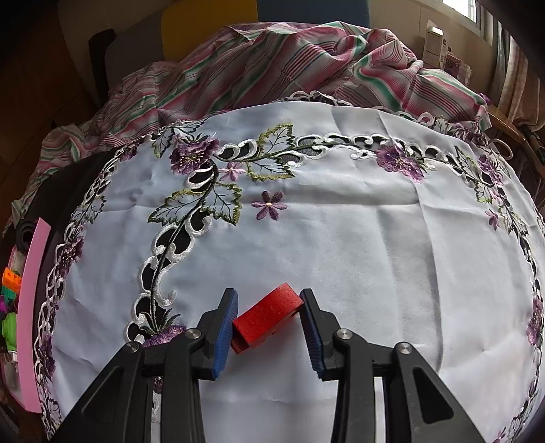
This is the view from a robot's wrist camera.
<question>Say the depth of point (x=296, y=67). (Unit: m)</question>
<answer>Close to 0.263 m.</answer>
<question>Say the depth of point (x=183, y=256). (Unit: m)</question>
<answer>Close to 0.161 m.</answer>
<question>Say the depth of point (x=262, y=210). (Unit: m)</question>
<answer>Close to 0.173 m.</answer>
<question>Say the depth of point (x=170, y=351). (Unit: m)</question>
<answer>Close to 0.064 m.</answer>
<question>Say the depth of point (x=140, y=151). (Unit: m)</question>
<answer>Close to 0.247 m.</answer>
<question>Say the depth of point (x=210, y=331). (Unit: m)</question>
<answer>Close to 0.081 m.</answer>
